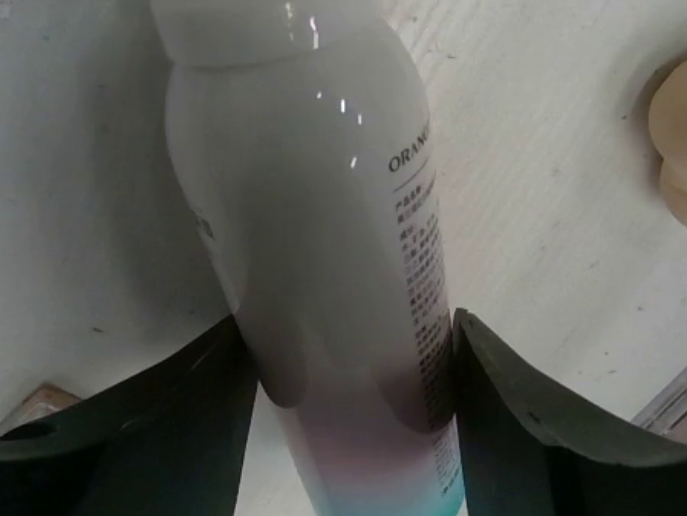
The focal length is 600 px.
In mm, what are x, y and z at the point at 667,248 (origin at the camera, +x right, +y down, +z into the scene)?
(109, -3, 195)

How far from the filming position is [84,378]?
0.472 ft

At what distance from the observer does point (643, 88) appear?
154 mm

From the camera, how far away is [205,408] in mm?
106

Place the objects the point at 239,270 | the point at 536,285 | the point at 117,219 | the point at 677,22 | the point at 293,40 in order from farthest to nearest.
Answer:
the point at 536,285
the point at 677,22
the point at 117,219
the point at 239,270
the point at 293,40

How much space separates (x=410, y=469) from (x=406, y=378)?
2.6 cm

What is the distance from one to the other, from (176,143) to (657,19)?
0.123m

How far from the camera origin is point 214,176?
91 millimetres

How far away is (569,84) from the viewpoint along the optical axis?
14.5cm

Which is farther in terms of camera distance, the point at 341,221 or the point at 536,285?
the point at 536,285

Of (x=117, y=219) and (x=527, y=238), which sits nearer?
(x=117, y=219)

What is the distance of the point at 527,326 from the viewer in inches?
7.52

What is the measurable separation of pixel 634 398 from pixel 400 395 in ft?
0.551

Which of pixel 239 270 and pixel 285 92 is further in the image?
pixel 239 270

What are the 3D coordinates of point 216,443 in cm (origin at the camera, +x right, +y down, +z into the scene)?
(-2.4, 3.5, 11.3)

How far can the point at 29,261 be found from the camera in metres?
0.124

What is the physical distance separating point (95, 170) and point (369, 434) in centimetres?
7.5

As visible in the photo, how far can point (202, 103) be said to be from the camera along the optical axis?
0.086m

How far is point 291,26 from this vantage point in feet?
0.263

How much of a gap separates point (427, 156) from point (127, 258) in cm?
7.0

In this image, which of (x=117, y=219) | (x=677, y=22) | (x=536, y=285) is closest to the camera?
(x=117, y=219)

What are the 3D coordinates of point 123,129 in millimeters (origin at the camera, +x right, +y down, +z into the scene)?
(-42, -24, 116)

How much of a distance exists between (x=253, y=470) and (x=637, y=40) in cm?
16.0
